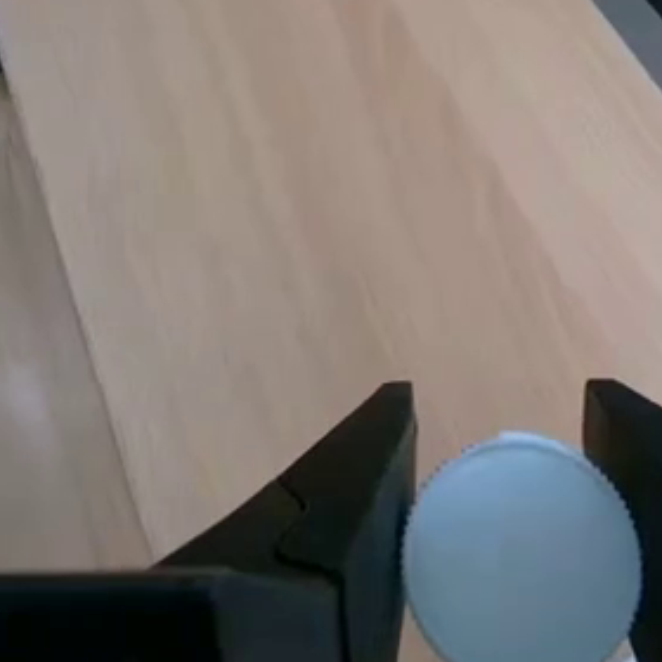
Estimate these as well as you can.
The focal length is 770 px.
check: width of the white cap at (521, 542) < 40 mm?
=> yes
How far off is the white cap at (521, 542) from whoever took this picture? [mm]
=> Close to 81 mm.
